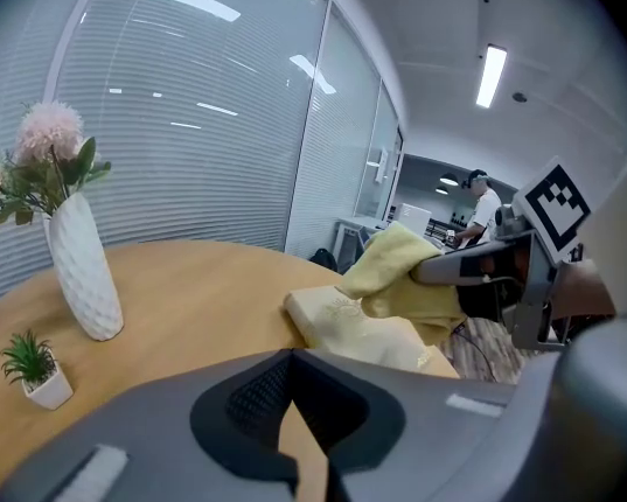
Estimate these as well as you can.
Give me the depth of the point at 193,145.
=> Roughly 49.6 cm.
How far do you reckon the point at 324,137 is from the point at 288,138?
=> Roughly 35.0 cm.
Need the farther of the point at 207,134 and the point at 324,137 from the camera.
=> The point at 324,137.
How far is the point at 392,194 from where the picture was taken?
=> Roughly 367.6 cm.
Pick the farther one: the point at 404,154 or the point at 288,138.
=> The point at 404,154.
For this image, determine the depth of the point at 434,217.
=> Roughly 367.9 cm.
